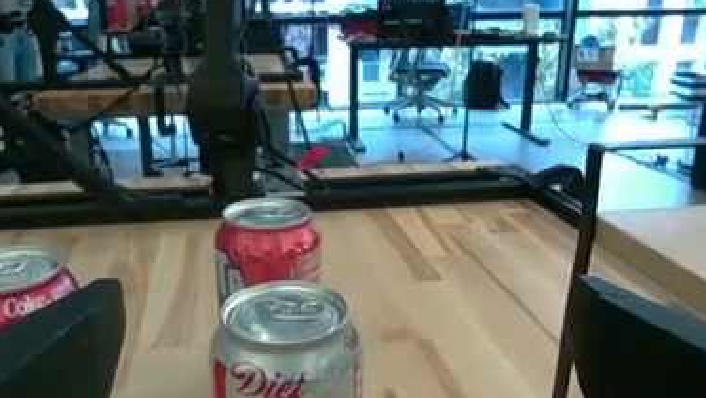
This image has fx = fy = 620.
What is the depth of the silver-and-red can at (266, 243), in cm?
36.6
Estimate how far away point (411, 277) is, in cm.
57.1
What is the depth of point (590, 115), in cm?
385.6
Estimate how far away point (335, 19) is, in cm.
349.8
